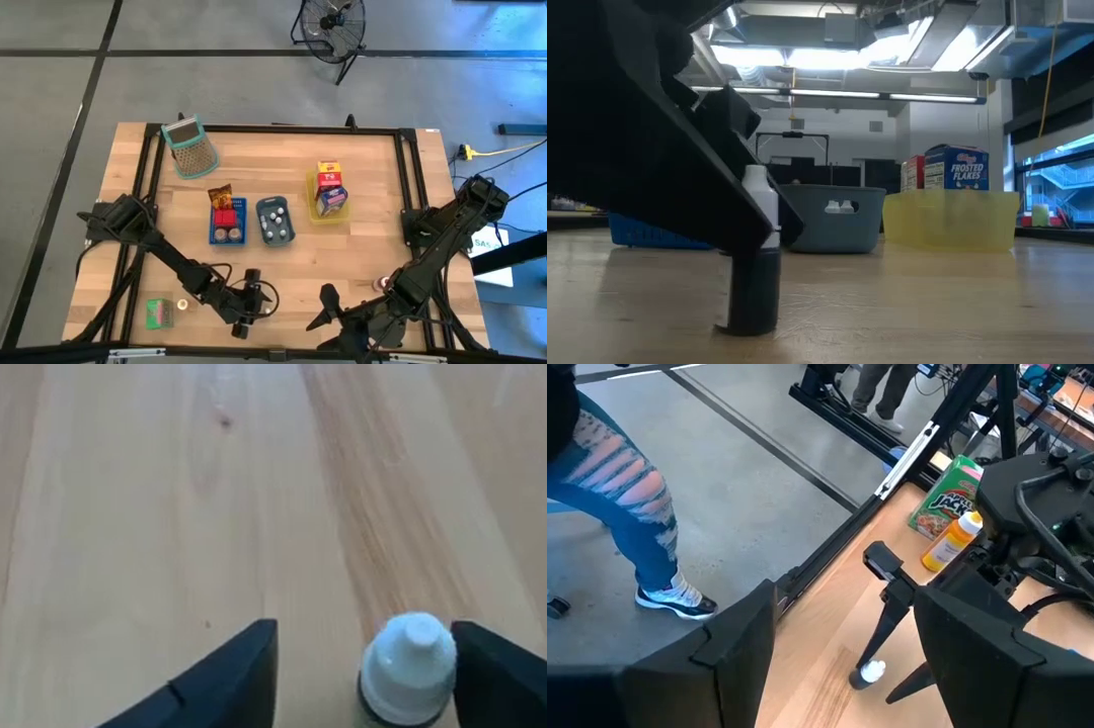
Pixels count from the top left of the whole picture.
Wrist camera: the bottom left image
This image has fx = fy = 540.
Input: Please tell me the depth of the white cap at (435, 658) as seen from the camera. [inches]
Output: around 3.5 inches
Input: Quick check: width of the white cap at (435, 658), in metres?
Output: around 0.018 metres
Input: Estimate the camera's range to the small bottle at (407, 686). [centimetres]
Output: around 9.2 centimetres
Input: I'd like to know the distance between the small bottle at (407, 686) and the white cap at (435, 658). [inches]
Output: around 0.3 inches
